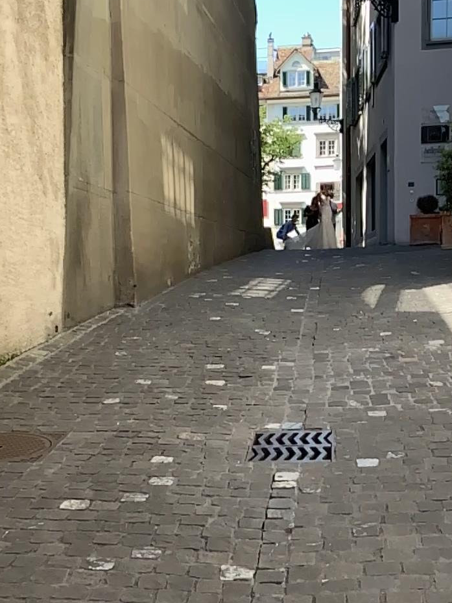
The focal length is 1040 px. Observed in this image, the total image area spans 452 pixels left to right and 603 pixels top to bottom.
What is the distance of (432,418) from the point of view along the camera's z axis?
4.87 meters

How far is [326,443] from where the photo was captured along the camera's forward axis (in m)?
4.59

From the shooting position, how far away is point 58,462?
4388mm

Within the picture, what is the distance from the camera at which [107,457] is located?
445 centimetres
